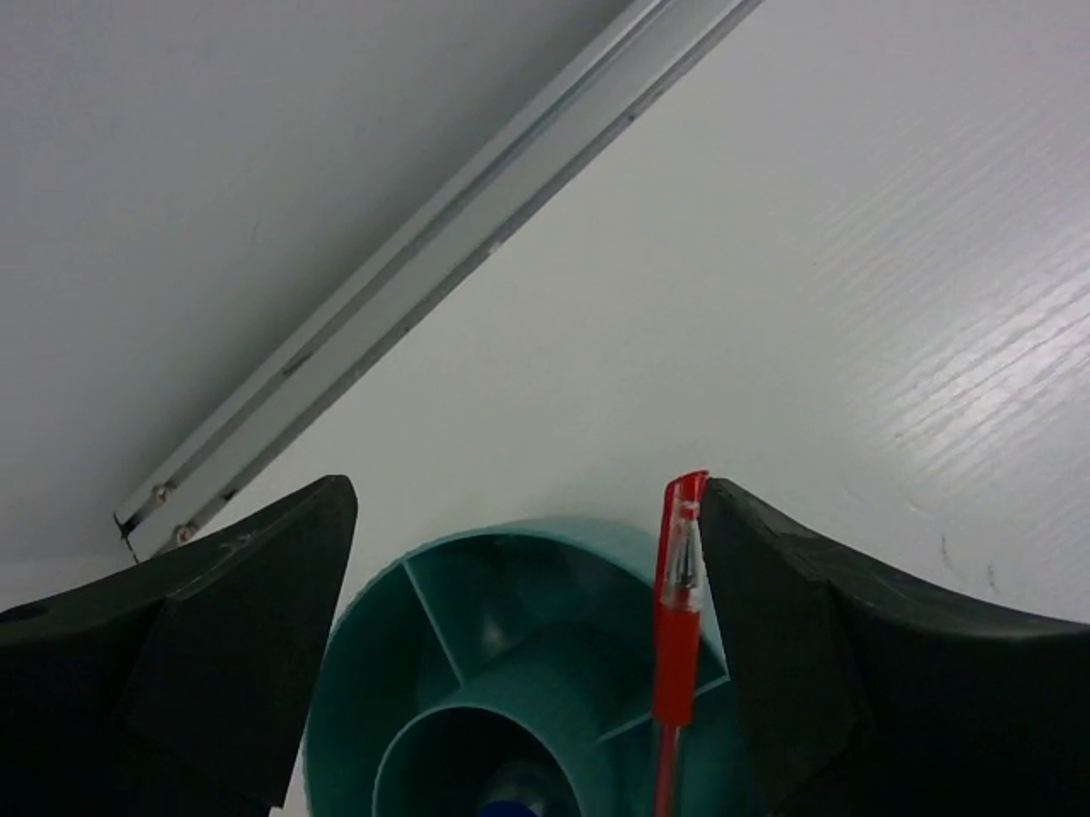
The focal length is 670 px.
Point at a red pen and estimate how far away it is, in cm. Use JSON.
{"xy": [678, 571], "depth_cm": 17.3}
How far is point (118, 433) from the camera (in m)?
0.38
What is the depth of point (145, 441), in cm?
39.2
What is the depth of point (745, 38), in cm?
27.9
